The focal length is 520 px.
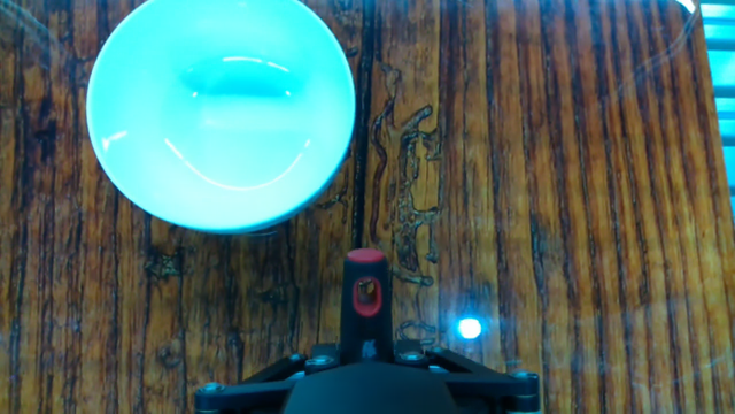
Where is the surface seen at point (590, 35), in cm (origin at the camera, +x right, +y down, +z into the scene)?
(17.3, -14.1, 41.1)

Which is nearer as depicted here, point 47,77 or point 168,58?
point 168,58

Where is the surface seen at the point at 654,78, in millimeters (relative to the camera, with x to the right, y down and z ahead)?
(222, -107, 410)

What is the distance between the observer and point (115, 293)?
14.00 inches

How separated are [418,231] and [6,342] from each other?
0.287 meters

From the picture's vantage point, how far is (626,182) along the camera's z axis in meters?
0.394

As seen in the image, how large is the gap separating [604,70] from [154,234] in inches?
14.13

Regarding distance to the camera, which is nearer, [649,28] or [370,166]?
[370,166]

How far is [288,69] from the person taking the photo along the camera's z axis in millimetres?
359

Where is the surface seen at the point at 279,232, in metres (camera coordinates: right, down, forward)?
(-0.066, 0.013, 0.369)

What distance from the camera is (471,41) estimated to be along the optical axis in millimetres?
403

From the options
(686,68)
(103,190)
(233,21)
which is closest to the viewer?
(233,21)

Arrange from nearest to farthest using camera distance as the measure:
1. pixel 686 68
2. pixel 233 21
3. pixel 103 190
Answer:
pixel 233 21
pixel 103 190
pixel 686 68

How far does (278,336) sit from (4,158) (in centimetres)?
22.8

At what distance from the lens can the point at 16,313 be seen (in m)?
0.347

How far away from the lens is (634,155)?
39.8cm

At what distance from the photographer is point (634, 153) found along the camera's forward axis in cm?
39.9

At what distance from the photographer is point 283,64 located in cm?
35.8

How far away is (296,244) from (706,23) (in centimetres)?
37.5

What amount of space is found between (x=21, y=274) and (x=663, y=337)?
0.452m

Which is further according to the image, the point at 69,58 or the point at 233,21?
the point at 69,58

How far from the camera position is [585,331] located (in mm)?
374

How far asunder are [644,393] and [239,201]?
314 millimetres
